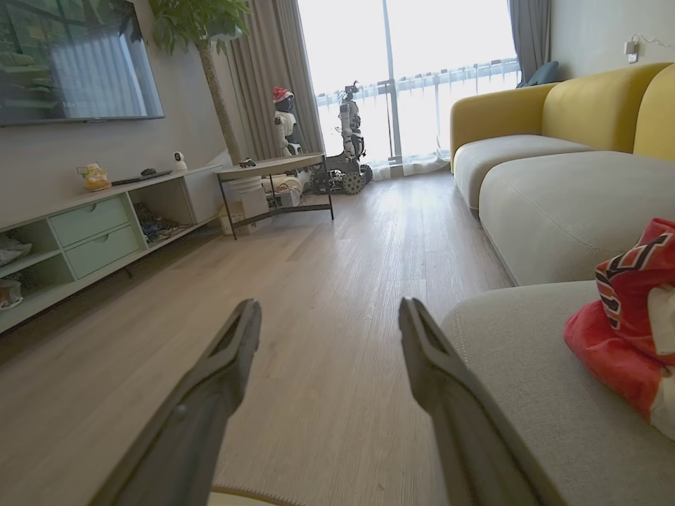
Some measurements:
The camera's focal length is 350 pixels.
Operator: Estimate depth: the yellow backrests at [594, 105]. Answer in a sentence.
Robot: I'd say 1.72 m.
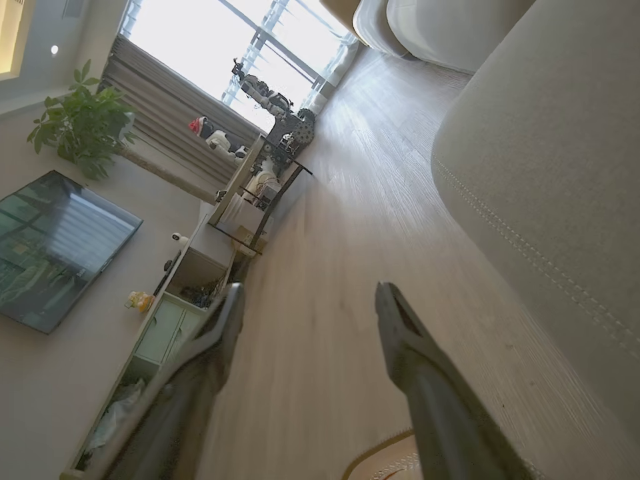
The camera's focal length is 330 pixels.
Operator: Estimate depth: the wall screen at [24, 247]. Answer in a sentence.
Robot: I'd say 1.88 m.
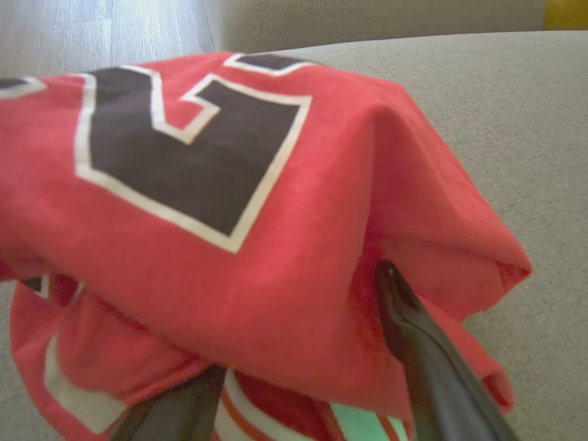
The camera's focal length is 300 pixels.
Operator: Estimate depth: the spot at [568, 174]. Answer in a sentence.
Robot: I'd say 0.24 m.
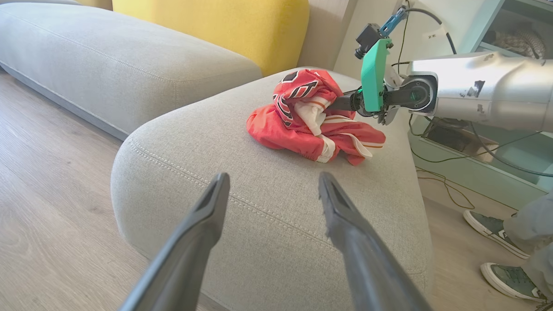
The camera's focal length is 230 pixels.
Operator: Estimate depth: the red clothing at [309, 118]. Answer in a sentence.
Robot: I'd say 0.34 m.
